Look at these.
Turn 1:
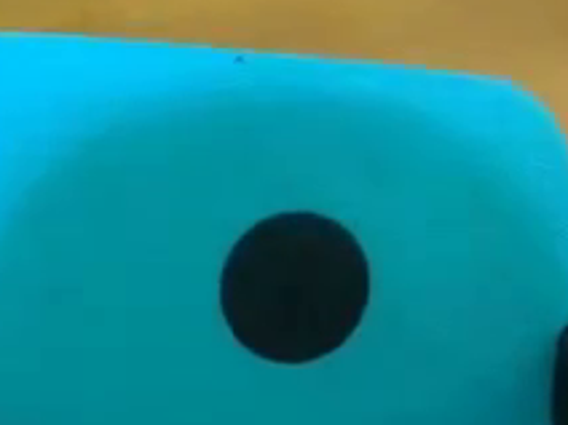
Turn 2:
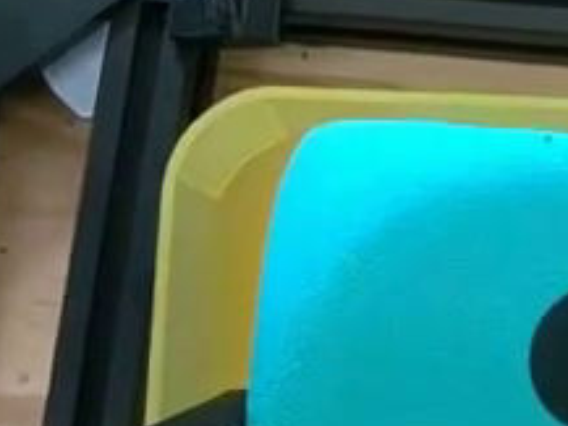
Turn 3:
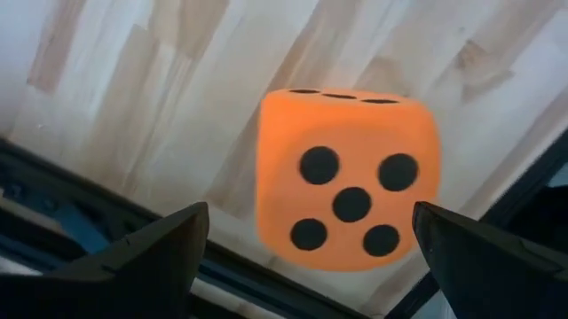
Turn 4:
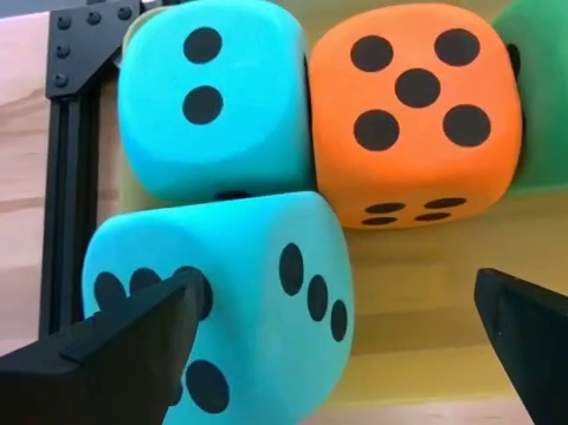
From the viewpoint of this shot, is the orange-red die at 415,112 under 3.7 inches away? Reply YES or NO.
NO.
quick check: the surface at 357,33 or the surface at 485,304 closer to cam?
surface at 485,304
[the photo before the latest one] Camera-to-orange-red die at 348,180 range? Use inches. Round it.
5
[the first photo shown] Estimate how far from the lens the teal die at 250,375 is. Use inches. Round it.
4
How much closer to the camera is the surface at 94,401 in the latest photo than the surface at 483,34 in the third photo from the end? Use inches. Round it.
5
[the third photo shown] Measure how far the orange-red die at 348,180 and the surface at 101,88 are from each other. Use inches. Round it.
7
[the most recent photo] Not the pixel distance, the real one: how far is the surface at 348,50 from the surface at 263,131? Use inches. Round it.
2
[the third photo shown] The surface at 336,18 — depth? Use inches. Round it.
7
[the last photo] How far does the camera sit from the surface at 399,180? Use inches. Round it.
5
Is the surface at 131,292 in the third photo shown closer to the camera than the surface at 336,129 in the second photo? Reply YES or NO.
YES.
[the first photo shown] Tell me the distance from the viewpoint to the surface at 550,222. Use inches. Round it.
4
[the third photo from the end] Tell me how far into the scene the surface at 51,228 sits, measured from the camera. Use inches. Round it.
9
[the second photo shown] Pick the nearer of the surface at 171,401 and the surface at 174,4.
surface at 171,401
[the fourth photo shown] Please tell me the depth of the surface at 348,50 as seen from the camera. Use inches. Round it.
6
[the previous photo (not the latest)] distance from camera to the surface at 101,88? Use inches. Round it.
7
